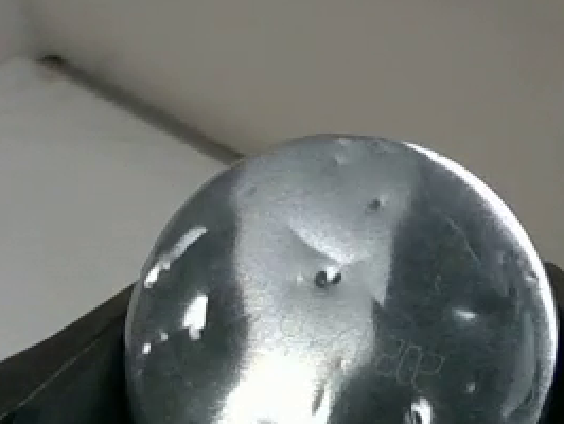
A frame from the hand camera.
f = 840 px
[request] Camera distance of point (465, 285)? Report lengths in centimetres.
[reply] 11.0 cm
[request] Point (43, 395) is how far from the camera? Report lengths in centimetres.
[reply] 9.4 cm
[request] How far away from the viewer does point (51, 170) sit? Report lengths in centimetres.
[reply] 77.6 cm
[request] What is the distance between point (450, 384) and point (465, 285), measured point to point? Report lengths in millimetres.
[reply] 13 mm
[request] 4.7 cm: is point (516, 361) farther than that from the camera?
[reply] yes
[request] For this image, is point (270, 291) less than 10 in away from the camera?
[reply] yes
